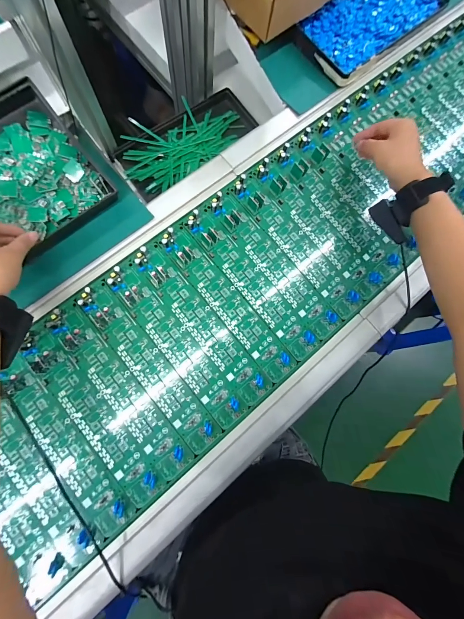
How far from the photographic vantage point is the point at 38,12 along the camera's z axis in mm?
293

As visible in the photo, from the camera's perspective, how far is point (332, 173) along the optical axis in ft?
1.486

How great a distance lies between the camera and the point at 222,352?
1.273 ft

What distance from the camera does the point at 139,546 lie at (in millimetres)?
334

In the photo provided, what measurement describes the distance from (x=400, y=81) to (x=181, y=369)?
2.134 feet

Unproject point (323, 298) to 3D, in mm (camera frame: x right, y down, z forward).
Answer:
(143, -17, 416)

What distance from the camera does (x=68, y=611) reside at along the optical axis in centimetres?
30.7

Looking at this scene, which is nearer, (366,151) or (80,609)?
(80,609)

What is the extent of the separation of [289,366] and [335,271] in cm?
16.8

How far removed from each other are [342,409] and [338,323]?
2.628 feet

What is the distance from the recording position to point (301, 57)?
0.464 meters

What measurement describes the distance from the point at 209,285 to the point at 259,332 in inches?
4.01

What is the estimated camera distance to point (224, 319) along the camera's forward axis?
395mm

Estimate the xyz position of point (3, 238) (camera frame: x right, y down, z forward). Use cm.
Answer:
(-27.6, -8.5, 31.9)

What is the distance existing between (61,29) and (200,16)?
0.737 ft

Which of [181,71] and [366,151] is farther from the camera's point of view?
[181,71]

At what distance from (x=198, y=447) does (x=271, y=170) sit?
0.438 m

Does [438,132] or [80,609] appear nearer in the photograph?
[80,609]

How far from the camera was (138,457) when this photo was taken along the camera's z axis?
355 mm

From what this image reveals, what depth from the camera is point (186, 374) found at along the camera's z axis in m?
0.378

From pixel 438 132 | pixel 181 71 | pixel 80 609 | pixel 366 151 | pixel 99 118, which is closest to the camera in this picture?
pixel 80 609

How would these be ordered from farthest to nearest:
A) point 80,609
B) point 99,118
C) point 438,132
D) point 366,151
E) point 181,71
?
point 181,71, point 438,132, point 99,118, point 366,151, point 80,609

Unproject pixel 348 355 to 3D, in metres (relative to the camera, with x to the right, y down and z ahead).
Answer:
(0.172, 0.069, 0.394)
